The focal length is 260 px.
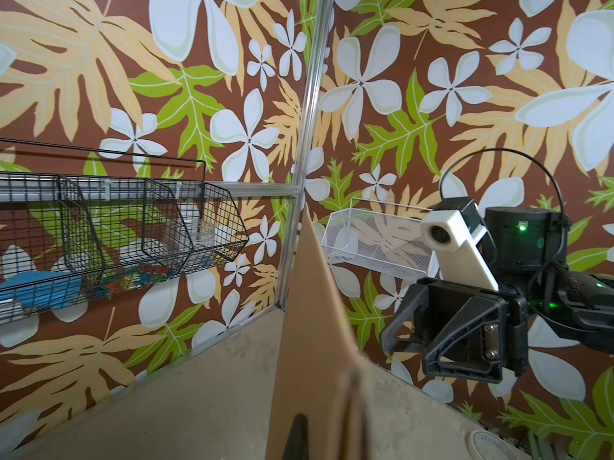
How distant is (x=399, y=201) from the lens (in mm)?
678

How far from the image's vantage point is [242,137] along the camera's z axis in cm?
62.1

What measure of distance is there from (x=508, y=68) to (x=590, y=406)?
0.660 meters

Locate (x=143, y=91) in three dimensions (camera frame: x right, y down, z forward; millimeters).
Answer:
(-265, -210, 425)

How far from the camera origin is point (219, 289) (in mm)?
695

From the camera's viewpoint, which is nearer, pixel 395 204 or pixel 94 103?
pixel 94 103

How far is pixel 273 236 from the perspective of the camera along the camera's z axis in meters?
0.829

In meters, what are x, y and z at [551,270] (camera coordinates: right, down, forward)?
(0.269, 0.042, 0.282)

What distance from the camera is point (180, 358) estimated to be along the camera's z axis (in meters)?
0.616

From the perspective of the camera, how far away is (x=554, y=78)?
1.582 ft

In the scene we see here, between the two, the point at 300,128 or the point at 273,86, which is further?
the point at 300,128

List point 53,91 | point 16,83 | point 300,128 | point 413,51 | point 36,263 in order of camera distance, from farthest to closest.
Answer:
point 300,128
point 413,51
point 36,263
point 53,91
point 16,83

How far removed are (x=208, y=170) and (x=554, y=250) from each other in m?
0.578

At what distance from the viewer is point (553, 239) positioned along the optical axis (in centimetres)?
27.2

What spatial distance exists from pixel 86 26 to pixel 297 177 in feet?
1.828

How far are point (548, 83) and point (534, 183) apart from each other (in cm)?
17.7

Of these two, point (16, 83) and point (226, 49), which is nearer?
point (16, 83)

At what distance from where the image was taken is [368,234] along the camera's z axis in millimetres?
738

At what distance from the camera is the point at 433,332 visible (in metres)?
0.268

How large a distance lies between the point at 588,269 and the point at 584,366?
0.601ft

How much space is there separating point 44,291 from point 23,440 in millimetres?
318

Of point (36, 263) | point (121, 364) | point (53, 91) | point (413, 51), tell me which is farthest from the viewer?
point (413, 51)

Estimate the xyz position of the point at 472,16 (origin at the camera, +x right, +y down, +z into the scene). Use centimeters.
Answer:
(35.2, -42.6, 54.3)
